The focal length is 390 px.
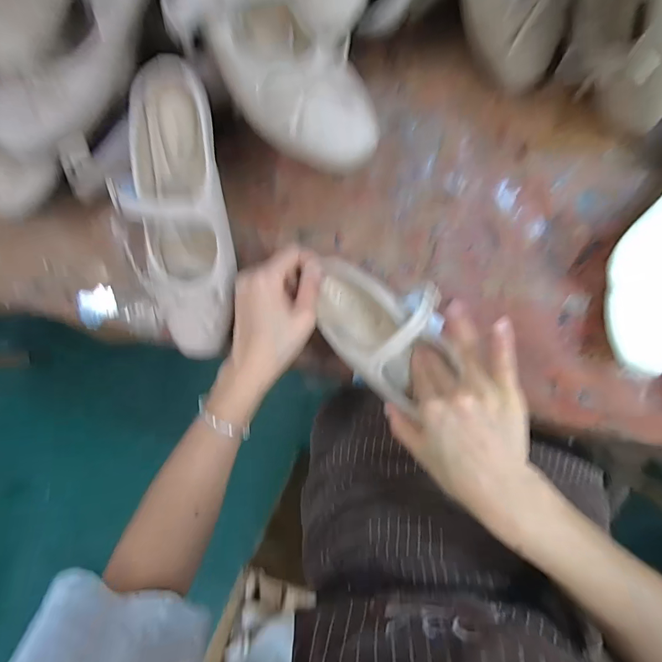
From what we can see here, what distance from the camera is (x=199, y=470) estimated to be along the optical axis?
322 mm

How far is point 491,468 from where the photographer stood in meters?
0.28

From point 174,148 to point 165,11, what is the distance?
0.10 m

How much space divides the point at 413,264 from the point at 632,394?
24.3cm

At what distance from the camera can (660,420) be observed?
0.37m

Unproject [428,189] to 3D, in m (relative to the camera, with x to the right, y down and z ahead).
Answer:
(0.094, -0.138, 0.379)

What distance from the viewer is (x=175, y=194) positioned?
1.158ft

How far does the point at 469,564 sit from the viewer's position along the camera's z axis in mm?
342

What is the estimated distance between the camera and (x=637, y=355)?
341 mm

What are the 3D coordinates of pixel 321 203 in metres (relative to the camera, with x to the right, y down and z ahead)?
(-0.009, -0.127, 0.391)

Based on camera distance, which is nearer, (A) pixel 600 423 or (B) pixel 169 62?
(B) pixel 169 62

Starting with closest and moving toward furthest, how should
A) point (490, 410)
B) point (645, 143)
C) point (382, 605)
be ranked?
point (382, 605) → point (490, 410) → point (645, 143)

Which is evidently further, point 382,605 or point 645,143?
point 645,143

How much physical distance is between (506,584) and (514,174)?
14.35 inches

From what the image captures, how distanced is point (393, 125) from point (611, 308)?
26.1cm

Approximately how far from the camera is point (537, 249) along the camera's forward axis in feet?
1.23

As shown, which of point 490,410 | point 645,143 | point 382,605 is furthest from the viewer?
point 645,143

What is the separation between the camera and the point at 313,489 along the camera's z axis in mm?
462

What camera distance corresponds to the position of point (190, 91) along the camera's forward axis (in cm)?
31.2

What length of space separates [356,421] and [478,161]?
314 mm

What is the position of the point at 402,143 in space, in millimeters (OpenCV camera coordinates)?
(69, -182, 379)

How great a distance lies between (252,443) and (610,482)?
85.3 centimetres

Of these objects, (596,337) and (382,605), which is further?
(596,337)
